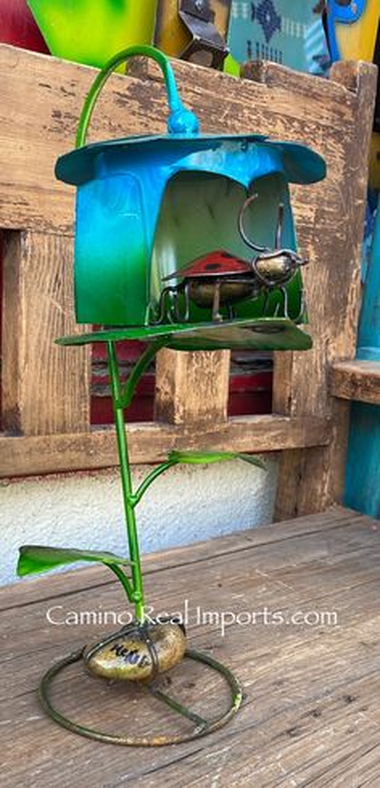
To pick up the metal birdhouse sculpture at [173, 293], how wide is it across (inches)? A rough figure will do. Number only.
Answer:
6
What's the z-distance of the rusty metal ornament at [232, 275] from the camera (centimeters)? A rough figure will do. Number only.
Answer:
79
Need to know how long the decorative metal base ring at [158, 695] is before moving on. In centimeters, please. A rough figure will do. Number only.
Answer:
13
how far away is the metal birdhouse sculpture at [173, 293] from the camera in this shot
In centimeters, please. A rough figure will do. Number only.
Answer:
85
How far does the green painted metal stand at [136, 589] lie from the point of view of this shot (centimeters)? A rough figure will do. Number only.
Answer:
88
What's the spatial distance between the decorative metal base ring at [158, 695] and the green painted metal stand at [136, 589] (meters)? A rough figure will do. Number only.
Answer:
0.08
